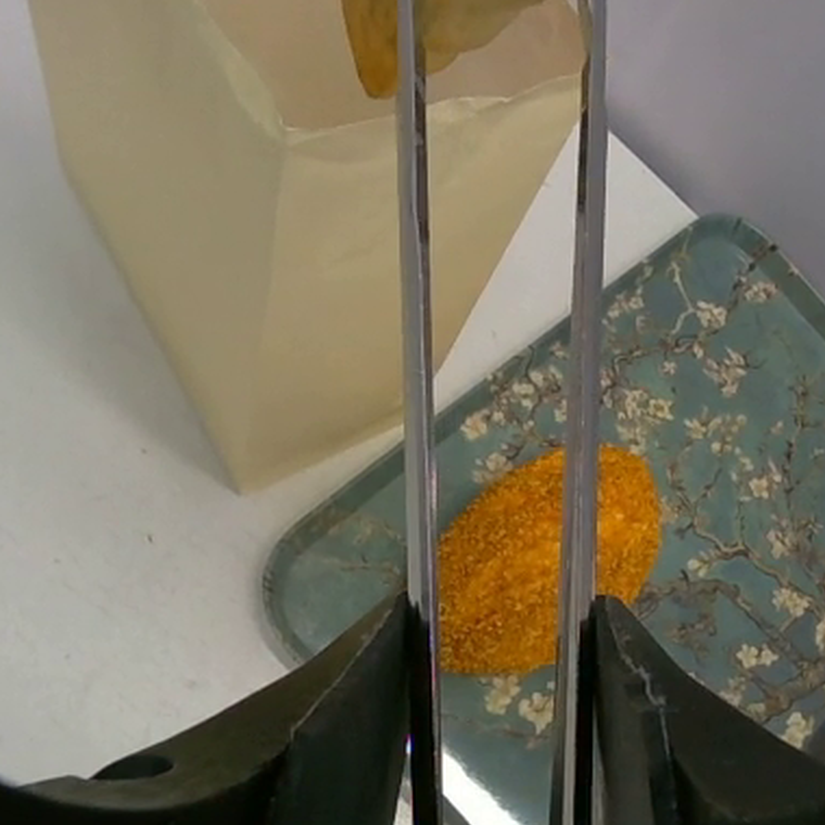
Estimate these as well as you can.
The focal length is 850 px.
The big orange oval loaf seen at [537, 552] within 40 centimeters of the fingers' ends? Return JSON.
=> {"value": true}
